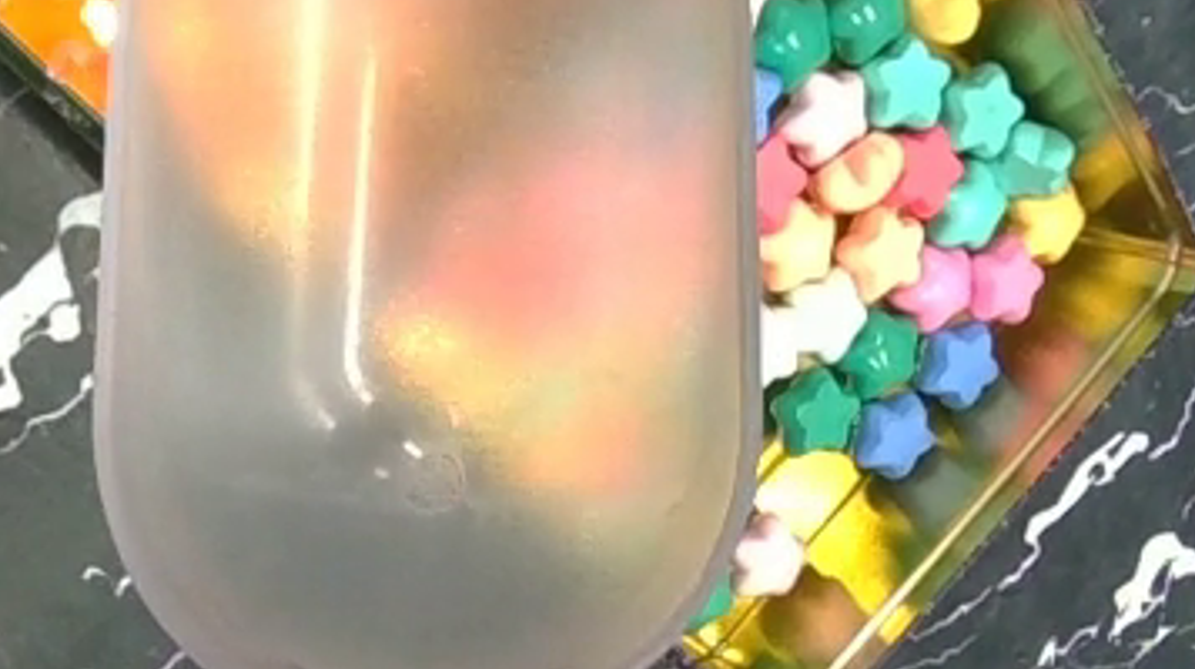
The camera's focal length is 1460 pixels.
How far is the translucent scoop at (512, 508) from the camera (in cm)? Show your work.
Real size ≈ 5.1 cm
Opposite edges: (108, 508), (741, 508)
Apparent size = 741 - 108 = 633 px
Distance = focal length × real size / apparent size = 1460 × 5.1 / 633 = 11.8 cm
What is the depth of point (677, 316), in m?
0.114
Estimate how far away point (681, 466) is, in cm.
11.6
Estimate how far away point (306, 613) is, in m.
0.112
